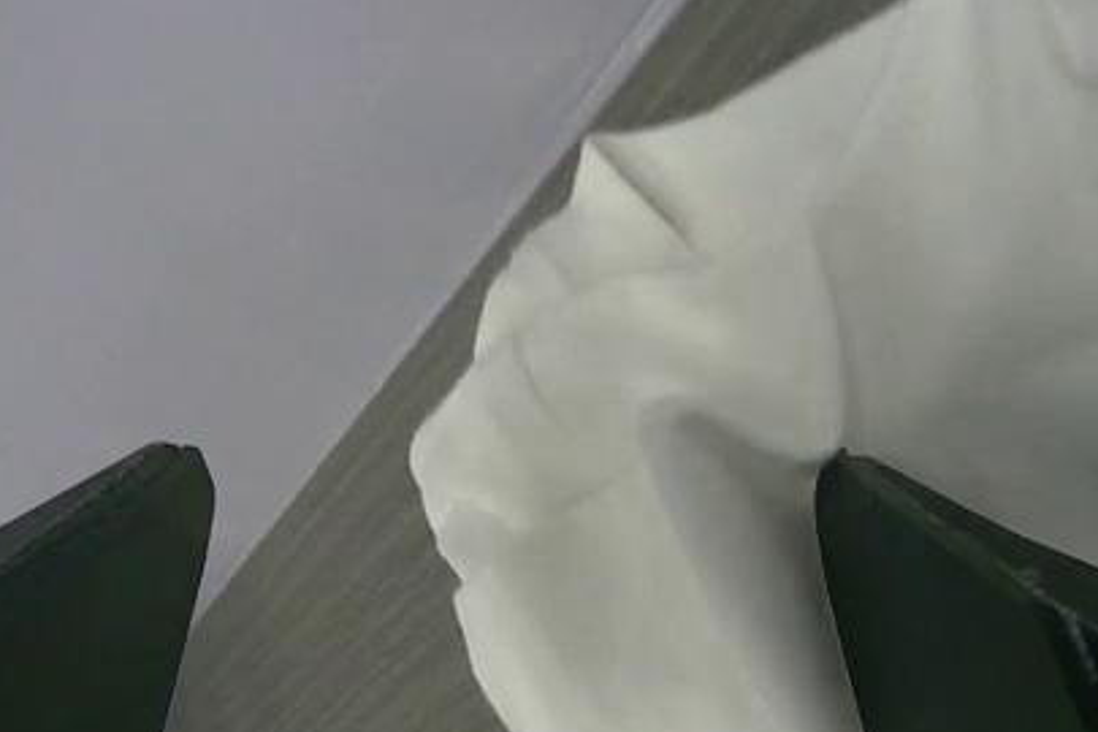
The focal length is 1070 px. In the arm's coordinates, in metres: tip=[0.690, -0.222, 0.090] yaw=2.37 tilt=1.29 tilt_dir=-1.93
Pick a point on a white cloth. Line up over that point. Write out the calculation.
White cloth: pixel (1050, 245)
Going straight down, the gripper lands at: (692, 484)
Error right in the image ≈ 0.055 m
Error up in the image ≈ 0.028 m
Image right, in the arm's axes = (cos(yaw), sin(yaw)) = (cos(2.37), sin(2.37)) = (-0.717, 0.697)
Image up, in the arm's axes = (-sin(yaw), cos(yaw)) = (-0.697, -0.717)
Move = error right × image right + error up × image up = 0.055 × (-0.717, 0.697) + 0.028 × (-0.697, -0.717) = (-0.059, 0.018) m
Target = tip + move = (0.690, -0.222) + (-0.059, 0.018) = (0.631, -0.204) m
Length of the move = √((-0.059)² + 0.018²) = 0.062 m
Lined up already (within 0.02 m)? 0.062 ≥ 0.02, so no
